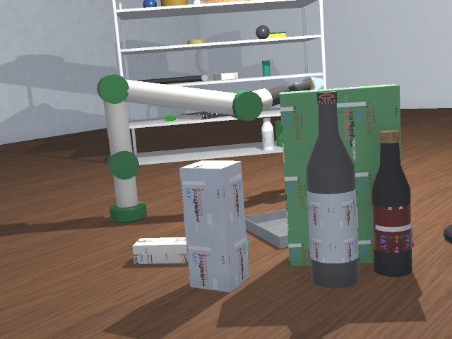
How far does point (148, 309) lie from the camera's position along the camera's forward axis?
2.809 ft

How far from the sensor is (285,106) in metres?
0.944

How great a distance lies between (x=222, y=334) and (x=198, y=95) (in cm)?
70.7

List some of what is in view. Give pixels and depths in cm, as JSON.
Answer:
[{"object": "bottle", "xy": [332, 203], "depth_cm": 86.0}]

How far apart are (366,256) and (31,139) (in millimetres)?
3141

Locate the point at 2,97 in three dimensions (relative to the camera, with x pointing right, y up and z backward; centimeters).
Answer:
(-139.3, 44.7, -354.0)

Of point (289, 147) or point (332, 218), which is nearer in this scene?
point (332, 218)

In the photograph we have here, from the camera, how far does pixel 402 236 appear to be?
0.899 m

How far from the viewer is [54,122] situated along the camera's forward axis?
3835 mm

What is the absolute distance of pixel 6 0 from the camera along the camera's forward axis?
352.9 cm

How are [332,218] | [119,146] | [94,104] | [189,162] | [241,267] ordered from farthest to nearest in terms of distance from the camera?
[94,104], [189,162], [119,146], [241,267], [332,218]

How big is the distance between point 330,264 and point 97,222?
712 millimetres

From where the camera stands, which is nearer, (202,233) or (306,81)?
(202,233)

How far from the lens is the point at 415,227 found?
3.813 ft

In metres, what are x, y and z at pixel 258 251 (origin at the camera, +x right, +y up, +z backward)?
(0.062, -0.158, -1.087)

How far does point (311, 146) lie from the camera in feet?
3.122

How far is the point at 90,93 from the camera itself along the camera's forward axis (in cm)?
404.4

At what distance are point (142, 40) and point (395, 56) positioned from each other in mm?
1894
